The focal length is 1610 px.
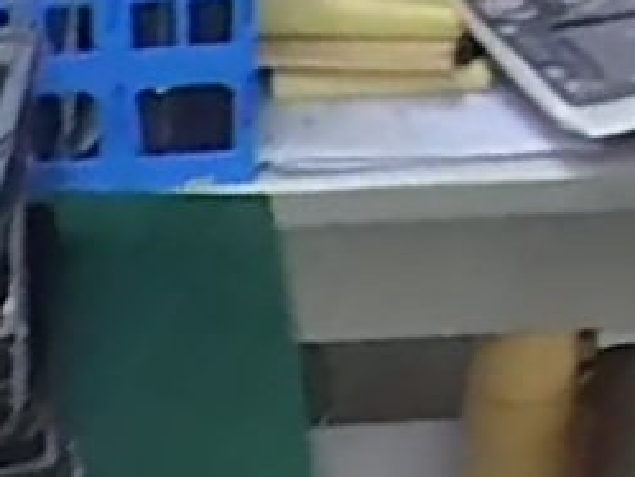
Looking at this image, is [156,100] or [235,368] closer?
[235,368]

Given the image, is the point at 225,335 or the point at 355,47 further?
the point at 355,47

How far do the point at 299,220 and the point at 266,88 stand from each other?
9.6 cm

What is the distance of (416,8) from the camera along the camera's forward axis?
3.562 feet

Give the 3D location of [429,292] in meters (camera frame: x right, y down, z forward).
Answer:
(0.079, 0.038, 1.139)

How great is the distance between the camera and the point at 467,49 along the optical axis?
106.7 cm

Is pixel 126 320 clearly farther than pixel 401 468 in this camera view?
No

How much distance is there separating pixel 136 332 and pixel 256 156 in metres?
0.220

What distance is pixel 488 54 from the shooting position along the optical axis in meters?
1.063

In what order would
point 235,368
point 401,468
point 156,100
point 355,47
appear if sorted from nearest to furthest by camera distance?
1. point 235,368
2. point 156,100
3. point 355,47
4. point 401,468

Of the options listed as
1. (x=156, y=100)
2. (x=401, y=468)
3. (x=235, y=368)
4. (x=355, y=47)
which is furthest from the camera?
(x=401, y=468)

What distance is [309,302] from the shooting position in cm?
114.3

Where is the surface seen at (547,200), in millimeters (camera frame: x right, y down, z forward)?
(143, -23, 1021)

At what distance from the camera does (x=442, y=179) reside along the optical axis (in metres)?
1.014

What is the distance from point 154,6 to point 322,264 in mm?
232

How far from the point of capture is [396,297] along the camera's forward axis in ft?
3.751

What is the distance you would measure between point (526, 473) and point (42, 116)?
2.121 ft

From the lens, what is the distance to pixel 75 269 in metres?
0.873

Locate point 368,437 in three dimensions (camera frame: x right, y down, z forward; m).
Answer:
(0.049, 0.189, 1.524)

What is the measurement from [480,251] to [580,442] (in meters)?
0.387

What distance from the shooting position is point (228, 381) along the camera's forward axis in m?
0.786

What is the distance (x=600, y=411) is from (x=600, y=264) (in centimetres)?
28.5

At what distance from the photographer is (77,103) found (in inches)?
37.63
